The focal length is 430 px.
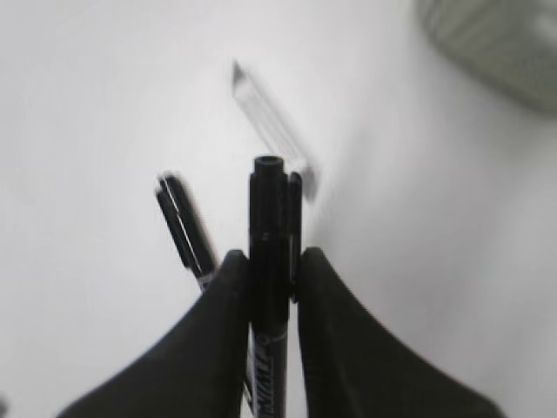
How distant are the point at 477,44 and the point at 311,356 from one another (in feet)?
0.495

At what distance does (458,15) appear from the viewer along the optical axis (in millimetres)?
172

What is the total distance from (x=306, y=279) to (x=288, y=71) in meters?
0.114

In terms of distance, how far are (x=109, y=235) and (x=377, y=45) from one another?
0.149m

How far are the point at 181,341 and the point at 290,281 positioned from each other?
1.67 inches

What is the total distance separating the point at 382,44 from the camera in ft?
0.603

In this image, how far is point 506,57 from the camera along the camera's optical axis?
177mm

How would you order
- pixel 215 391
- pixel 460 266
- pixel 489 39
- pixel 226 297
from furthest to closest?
1. pixel 460 266
2. pixel 489 39
3. pixel 226 297
4. pixel 215 391

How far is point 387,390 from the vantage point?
60 mm

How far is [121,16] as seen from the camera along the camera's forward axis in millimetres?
185

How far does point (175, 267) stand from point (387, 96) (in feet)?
0.410

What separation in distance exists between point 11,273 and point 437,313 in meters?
0.203

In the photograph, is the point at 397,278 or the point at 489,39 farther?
the point at 397,278

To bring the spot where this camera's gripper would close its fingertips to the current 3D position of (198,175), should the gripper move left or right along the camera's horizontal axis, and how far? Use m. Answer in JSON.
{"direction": "left", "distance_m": 0.036}

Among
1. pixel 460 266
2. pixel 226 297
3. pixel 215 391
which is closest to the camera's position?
pixel 215 391

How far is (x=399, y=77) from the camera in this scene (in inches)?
7.32

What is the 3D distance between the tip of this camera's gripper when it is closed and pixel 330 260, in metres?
0.083

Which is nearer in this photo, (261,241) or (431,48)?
(261,241)

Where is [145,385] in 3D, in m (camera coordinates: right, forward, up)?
(-0.020, 0.062, -0.028)

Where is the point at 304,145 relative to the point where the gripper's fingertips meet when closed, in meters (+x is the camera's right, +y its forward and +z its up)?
(0.012, 0.071, 0.047)

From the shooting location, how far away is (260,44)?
18.6cm

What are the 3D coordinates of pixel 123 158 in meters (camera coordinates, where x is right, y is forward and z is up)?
(-0.072, 0.196, 0.016)

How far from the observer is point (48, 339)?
0.686 ft

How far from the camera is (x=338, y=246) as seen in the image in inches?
7.82

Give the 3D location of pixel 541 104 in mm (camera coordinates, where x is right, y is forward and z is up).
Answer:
(113, 186, 38)

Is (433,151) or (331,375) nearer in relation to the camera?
(331,375)

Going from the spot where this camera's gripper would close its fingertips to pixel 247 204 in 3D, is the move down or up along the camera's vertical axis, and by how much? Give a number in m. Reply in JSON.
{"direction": "up", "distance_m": 0.020}
